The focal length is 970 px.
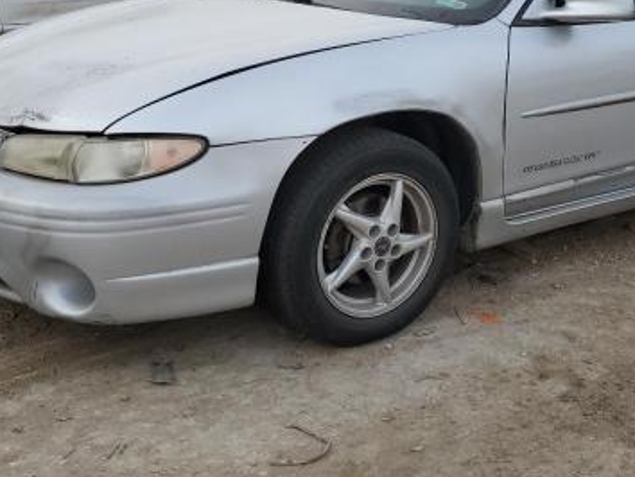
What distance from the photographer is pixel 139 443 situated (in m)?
2.84

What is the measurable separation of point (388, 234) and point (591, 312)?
0.95 metres

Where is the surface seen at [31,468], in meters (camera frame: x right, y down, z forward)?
(-0.76, 0.62, 2.73)

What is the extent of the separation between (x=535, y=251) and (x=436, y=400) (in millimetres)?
1409

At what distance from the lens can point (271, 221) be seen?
10.0ft

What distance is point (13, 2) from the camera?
741cm

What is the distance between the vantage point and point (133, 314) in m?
2.97

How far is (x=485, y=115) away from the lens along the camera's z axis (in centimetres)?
339

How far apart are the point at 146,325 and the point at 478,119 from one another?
1385mm

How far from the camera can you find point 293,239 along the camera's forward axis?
3031 mm

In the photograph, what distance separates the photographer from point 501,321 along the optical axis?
3590 mm

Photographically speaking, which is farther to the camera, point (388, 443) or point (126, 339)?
point (126, 339)

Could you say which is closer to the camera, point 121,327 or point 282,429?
point 282,429

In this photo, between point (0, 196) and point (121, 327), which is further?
point (121, 327)

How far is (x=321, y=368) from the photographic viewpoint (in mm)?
3242

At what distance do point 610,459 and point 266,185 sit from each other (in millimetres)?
1281

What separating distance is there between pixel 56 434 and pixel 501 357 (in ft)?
4.75

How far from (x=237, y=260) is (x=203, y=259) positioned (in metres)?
0.11

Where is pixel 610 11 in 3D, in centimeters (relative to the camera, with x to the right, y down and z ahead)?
(106, -82, 340)

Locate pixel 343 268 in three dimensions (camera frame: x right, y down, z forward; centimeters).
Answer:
(9, 10, 322)

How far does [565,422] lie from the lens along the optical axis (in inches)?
116
